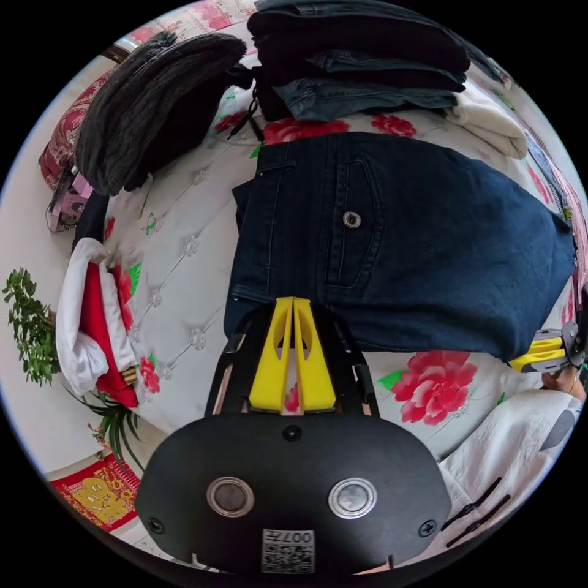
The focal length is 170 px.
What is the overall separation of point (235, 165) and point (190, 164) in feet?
0.44

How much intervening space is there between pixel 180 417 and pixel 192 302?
0.24m

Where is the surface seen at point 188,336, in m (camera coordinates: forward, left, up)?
(0.246, 0.176, -0.062)

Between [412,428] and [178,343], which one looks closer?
[412,428]

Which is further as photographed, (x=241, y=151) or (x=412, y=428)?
(x=241, y=151)

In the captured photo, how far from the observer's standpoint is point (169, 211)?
0.854ft

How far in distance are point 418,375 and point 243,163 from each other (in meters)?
0.41

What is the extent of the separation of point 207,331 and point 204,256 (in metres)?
0.11

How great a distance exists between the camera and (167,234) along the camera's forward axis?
0.849 ft

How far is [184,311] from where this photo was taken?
0.812ft

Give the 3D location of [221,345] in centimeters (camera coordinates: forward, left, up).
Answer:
(23.2, 10.8, -6.8)

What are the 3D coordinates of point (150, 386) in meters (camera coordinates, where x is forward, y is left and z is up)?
(0.271, 0.322, -0.195)

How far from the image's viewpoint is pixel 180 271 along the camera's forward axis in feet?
0.82

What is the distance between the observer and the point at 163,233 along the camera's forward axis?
0.26 m

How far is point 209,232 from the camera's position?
0.783 feet

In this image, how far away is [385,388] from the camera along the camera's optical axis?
186 mm

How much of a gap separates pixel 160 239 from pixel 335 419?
1.258 ft

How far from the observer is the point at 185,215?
0.823 feet

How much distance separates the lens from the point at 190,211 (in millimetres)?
249

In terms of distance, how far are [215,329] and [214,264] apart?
96 millimetres

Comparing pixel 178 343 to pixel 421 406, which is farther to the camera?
pixel 178 343
